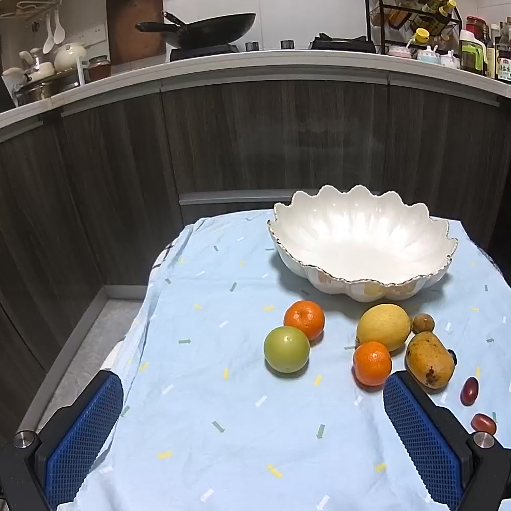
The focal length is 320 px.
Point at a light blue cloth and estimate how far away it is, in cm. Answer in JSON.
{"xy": [212, 464], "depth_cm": 24.3}
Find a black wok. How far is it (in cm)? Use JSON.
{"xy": [215, 30], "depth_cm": 74.1}
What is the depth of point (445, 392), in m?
0.275
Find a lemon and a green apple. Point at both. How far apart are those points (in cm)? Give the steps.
Lemon: pixel (384, 324), depth ≈ 30.8 cm
Green apple: pixel (287, 347), depth ≈ 30.3 cm
Gap across the image ≈ 10.6 cm
Depth gap = 30.8 - 30.3 = 0.5 cm
Distance = sqrt(gap across the image^2 + depth gap^2) = sqrt(10.6^2 + 0.5^2) = 10.6 cm
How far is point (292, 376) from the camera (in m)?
0.316
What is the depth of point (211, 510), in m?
0.207
